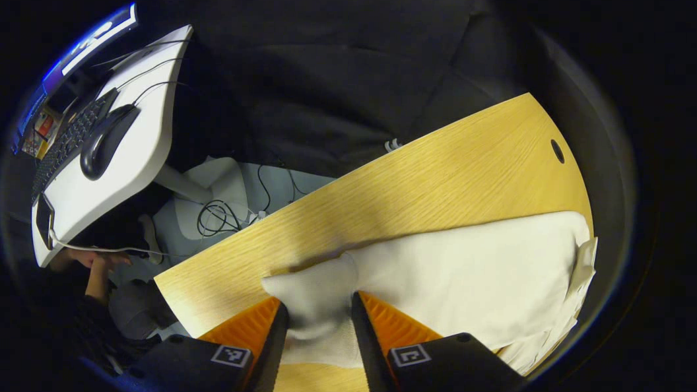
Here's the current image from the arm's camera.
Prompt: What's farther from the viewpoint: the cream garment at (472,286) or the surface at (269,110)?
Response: the surface at (269,110)

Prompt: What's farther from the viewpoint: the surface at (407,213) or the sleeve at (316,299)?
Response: the surface at (407,213)

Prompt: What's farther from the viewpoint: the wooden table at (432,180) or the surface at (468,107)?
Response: the surface at (468,107)

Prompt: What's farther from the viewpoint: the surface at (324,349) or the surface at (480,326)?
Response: the surface at (480,326)

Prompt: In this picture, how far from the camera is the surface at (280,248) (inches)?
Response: approx. 5.6 inches

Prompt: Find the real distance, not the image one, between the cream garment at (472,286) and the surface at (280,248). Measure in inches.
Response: approx. 6.6 inches

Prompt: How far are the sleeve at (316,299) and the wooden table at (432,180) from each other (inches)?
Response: approx. 5.5 inches

